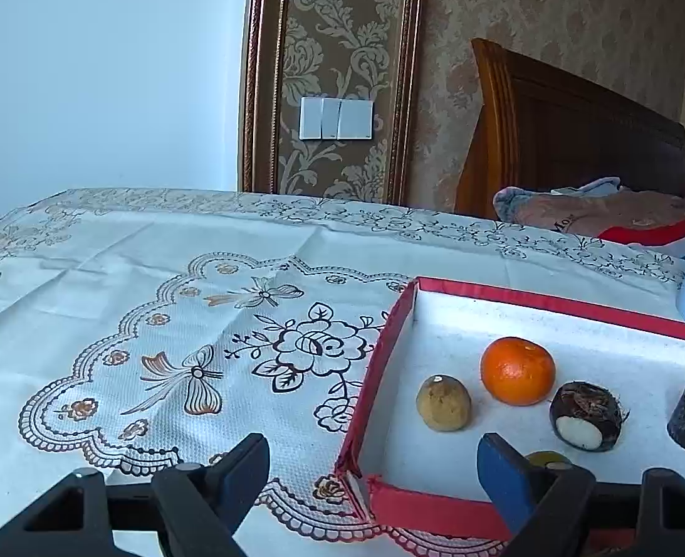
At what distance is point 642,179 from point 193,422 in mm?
2032

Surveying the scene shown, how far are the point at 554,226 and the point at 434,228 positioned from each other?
0.58 m

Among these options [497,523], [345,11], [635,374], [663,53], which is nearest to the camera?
[497,523]

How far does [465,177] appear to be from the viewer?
1.24 metres

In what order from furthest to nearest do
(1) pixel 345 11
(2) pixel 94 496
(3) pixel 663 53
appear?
1. (3) pixel 663 53
2. (1) pixel 345 11
3. (2) pixel 94 496

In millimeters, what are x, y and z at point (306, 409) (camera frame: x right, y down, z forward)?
(-20, 70, 246)

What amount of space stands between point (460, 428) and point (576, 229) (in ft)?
3.00

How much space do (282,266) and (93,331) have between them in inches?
6.91

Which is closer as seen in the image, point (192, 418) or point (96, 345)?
point (192, 418)

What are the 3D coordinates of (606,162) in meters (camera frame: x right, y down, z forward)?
(0.946, -0.446, 1.478)

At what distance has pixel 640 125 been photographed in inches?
64.23

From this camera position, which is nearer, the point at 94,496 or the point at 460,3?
the point at 94,496

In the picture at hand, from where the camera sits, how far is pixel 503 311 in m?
0.32

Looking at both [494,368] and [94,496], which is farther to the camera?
[494,368]

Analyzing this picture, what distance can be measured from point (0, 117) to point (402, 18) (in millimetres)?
884

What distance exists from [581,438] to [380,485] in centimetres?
12.3

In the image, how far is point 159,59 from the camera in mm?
795

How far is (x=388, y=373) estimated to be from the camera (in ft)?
0.82

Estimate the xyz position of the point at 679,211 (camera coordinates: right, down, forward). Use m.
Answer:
(1.249, -0.289, 1.421)

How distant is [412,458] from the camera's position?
21.2 cm

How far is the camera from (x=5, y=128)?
73.0 centimetres

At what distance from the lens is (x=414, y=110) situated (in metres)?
1.10

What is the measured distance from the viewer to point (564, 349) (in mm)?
308
